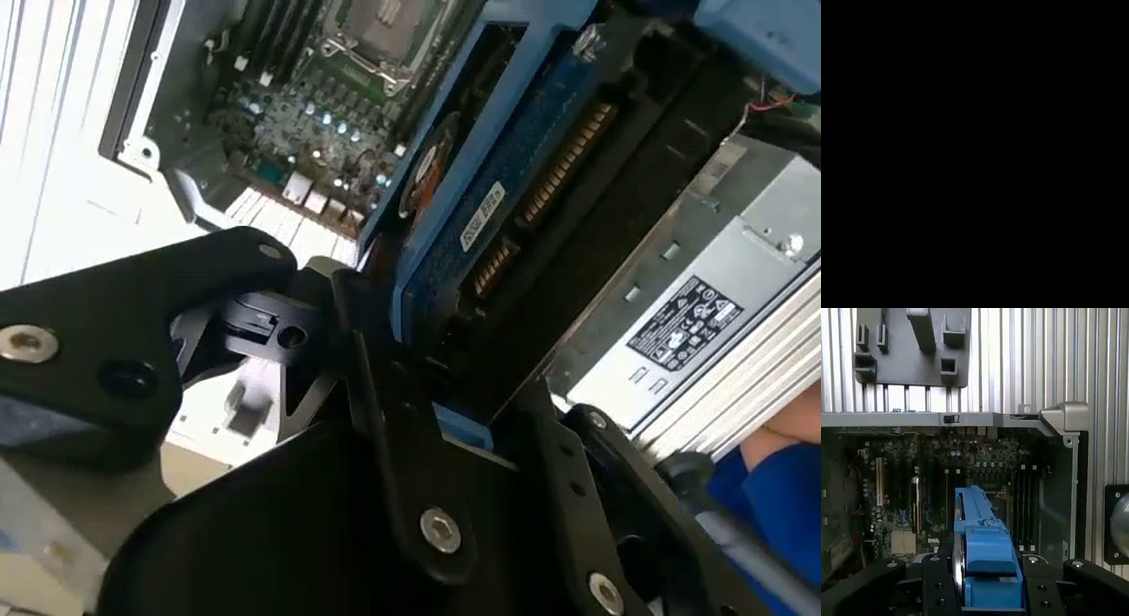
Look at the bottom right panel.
Operator: depth of the blue bracket near [981, 549]
I need it in cm. Answer in JSON.
Robot: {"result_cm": 11.2}
Operator: Guess how far the surface at [971, 547] is from the lens. I need it in cm. Answer in JSON.
Robot: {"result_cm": 11.3}
Operator: Q: distance between the surface at [1117, 373] and the blue bracket near [981, 549], in cm? Answer in JSON.
Robot: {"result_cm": 50.9}
Operator: Need the farther of the surface at [829, 526] and the surface at [1059, 392] from the camera. Answer in JSON.
Robot: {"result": "surface at [1059, 392]"}
Operator: From this vantage point, how far off is the surface at [1042, 517], in cm? Answer in JSON.
Robot: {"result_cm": 47.1}
